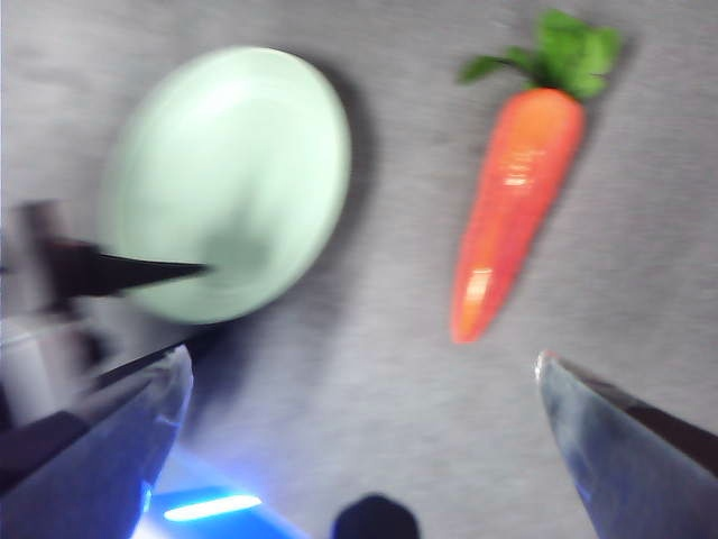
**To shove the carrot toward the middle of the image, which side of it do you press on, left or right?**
right

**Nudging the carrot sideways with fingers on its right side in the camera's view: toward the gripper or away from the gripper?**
toward the gripper

